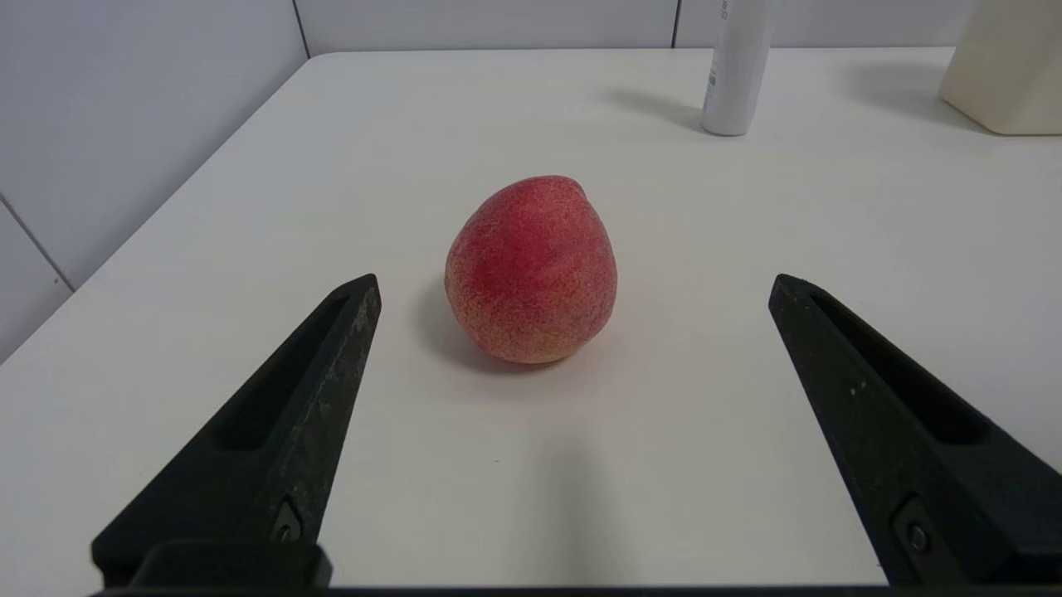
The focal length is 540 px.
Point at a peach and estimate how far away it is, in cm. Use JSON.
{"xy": [531, 270], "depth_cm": 19.7}
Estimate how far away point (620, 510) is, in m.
0.187
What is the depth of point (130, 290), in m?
0.286
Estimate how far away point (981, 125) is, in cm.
41.8
